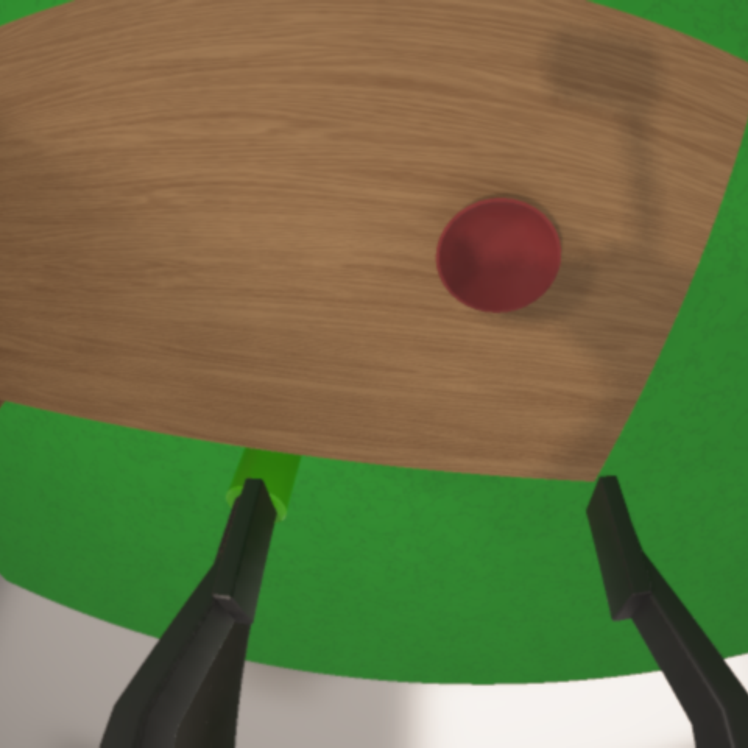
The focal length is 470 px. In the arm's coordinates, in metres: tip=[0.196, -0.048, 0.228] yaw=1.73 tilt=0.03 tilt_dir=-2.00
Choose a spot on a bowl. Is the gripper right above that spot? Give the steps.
Bowl: at (497, 254)
Spot straight below the gripper: (438, 190)
Gap right in the image ≈ 0.053 m
Gap up in the image ≈ -0.057 m
Image right, in the arm's axes = (cos(yaw), sin(yaw)) = (cos(1.73), sin(1.73)) = (-0.159, 0.987)
Image up, in the arm's axes = (-sin(yaw), cos(yaw)) = (-0.987, -0.159)
Move = gap right * image right + gap up * image up = 0.053 * (-0.159, 0.987) + (-0.057) * (-0.987, -0.159) = (0.048, 0.061) m
Goal = tip + move = (0.196, -0.048) + (0.048, 0.061) = (0.244, 0.013) m
Distance to move = sqrt(0.048^2 + 0.061^2) = 0.078 m
Lined up (within 0.02 m)? 0.078 >= 0.02, so no
